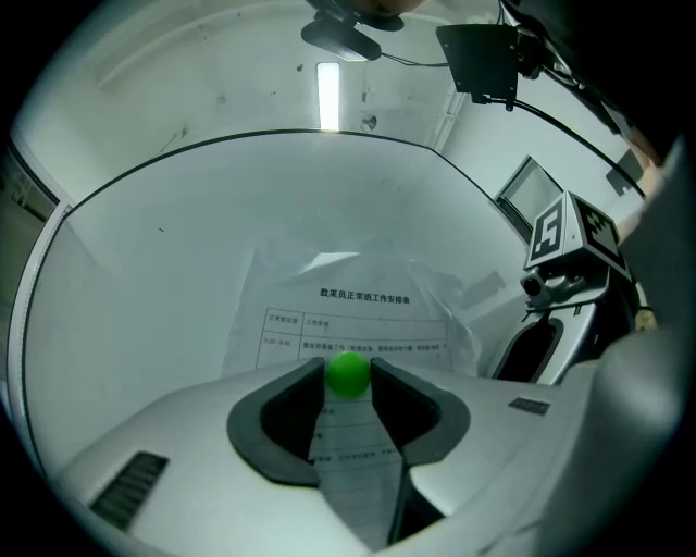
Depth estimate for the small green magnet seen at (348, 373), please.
About 10.4 cm.
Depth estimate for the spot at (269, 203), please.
About 15.5 cm.
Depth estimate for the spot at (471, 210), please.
About 27.5 cm.
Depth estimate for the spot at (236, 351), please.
About 8.9 cm.
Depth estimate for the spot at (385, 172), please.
About 25.0 cm.
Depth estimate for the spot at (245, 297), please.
About 10.7 cm.
